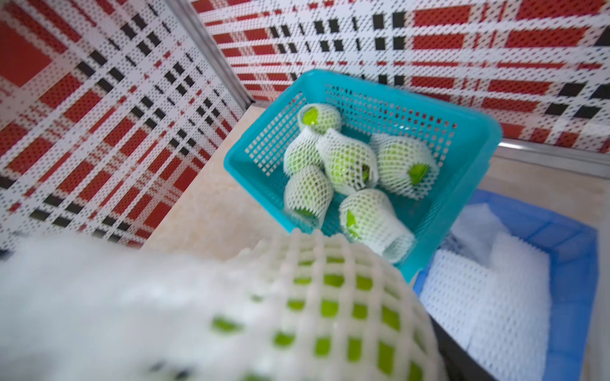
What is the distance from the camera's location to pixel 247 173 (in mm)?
404

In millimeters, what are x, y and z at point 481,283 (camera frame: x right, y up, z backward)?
(190, -98, -233)

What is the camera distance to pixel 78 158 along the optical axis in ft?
1.424

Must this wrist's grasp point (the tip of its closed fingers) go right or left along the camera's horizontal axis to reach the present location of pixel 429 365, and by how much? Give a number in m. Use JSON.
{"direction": "right", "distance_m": 0.032}

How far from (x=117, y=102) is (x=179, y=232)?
290 mm

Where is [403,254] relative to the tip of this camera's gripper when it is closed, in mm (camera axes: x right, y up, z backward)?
(111, -22, -152)

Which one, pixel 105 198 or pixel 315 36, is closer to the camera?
pixel 315 36

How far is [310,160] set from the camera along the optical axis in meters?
0.389

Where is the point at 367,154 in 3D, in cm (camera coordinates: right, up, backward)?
(9.5, 4.8, -33.9)

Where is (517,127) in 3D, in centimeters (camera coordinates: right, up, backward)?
(35.5, 9.4, -35.9)

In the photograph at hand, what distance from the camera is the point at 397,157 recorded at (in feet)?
1.043

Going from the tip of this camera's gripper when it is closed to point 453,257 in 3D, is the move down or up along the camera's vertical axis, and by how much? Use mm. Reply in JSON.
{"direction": "down", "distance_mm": 26}

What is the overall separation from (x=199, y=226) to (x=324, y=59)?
1.430 feet

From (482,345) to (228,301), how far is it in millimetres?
278

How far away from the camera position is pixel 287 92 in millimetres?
433

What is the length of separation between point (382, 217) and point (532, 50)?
11.09 inches

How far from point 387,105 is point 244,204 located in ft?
1.103

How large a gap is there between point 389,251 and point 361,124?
257 millimetres

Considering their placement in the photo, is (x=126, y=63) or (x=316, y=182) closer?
(x=316, y=182)

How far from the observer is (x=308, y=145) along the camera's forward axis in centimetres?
38.3

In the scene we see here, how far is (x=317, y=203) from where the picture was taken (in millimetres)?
327

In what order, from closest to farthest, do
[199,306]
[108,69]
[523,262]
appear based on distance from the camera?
[199,306]
[523,262]
[108,69]

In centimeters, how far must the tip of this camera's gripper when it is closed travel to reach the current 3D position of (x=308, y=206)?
22.5

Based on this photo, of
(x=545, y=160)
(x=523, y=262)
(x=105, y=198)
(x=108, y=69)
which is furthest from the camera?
(x=105, y=198)

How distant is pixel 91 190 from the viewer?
1.522ft

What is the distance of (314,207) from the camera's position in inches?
12.65

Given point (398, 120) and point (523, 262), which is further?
point (398, 120)
